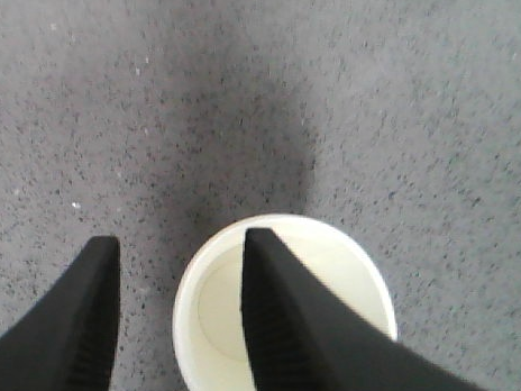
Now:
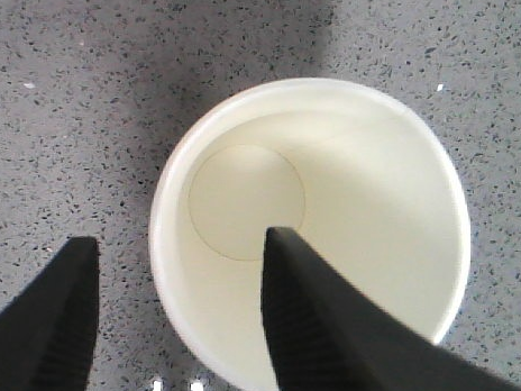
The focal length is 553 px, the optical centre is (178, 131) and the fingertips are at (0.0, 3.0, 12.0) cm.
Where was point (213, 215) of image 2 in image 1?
[217, 318]
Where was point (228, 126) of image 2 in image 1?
[231, 245]
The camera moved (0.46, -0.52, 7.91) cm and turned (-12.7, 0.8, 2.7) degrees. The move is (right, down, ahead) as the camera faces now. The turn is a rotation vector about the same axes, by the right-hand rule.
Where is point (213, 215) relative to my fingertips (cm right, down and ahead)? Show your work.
Same point in image 1: (217, 318)
Lens distortion: small
Corrected for the turn = (217, 318) rotated by (12.7, -0.8, -2.7) degrees = (213, 187)
Disparity in y = 187 - 215 = -28 px
Pixels from centre = 187 - 131 = 56 px
Depth = (focal length × move down - pixels from centre × move ahead) / disparity = (553 × (-0.52) - 56 × 7.91) / (-28) = (-287.56 - 442.96) / (-28) = -730.52 / (-28) = 26.1 cm
Right of the camera = (x - centre x) × depth / focal length = (213 - 178) × 26.1 / 553 = 1.7 cm
Down from the camera = (y - centre y) × depth / focal length = (215 - 131) × 26.1 / 553 = 4.0 cm
From the fingertips = (right, down, depth) - fingertips = (1.7, 4.0, 26.1) - (0.0, 3.0, 12.0) = (1.7, 1.0, 14.1) cm
If I closed now, would that point be between the fingertips? no
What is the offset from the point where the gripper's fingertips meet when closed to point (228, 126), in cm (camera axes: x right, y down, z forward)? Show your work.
Same point in image 1: (231, 245)
Lens distortion: small, but the point shifts too little to triangulate reliably
Depth ≈ 15.5 cm
Right of the camera = (x - centre x) × depth / focal length = (228 - 178) × 15.5 / 553 = 1.4 cm
Down from the camera = (y - centre y) × depth / focal length = (126 - 131) × 15.5 / 553 = -0.1 cm
From the fingertips = (right, down, depth) - fingertips = (1.4, -0.1, 15.5) - (0.0, 3.0, 12.0) = (1.4, -3.1, 3.5) cm
If I closed now, would that point be between the fingertips? no
